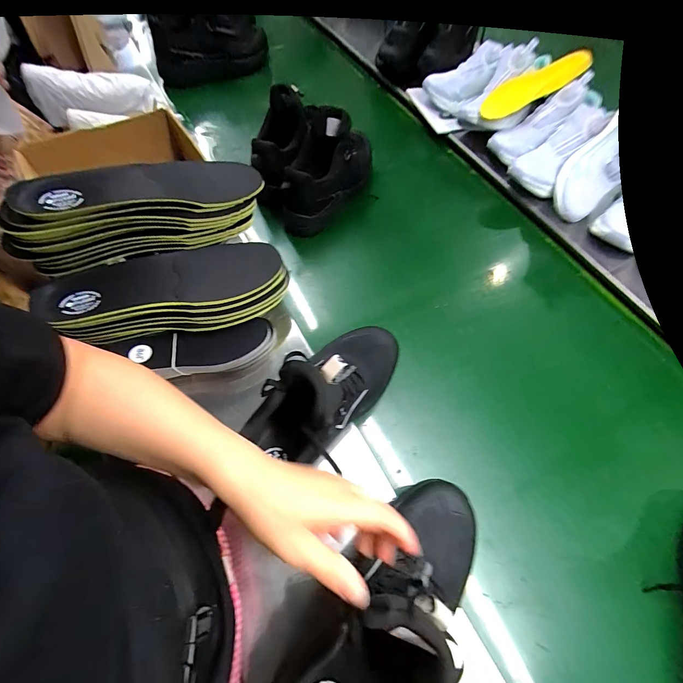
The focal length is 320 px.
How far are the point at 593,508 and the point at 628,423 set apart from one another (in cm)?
17.3

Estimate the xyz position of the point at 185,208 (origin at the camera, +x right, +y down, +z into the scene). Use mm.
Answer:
(-208, -178, 429)

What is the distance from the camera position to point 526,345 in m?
0.555

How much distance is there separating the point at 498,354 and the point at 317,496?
44.6cm

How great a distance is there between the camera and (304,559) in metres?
0.207

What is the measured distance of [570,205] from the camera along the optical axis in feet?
2.098

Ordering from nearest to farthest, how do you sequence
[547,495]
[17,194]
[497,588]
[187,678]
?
[187,678] → [17,194] → [497,588] → [547,495]

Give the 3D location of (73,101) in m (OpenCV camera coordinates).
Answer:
(-0.511, -0.458, 0.614)

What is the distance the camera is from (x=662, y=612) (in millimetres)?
389

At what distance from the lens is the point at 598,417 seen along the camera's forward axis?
52.1 centimetres

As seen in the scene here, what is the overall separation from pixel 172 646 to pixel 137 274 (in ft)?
1.316

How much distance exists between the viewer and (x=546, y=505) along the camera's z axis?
439 mm

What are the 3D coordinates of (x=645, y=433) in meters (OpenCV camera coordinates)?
(0.492, 0.149, 0.513)

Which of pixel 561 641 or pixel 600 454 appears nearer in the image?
pixel 561 641

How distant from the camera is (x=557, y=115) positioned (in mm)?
655

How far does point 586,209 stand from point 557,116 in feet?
0.687

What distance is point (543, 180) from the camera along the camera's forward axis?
65.9 centimetres

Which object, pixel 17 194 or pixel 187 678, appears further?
pixel 17 194

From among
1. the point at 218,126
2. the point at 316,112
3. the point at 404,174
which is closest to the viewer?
the point at 316,112

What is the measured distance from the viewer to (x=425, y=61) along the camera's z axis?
817mm

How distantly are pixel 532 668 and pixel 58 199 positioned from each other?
2.573 ft

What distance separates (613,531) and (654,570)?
5.7 centimetres
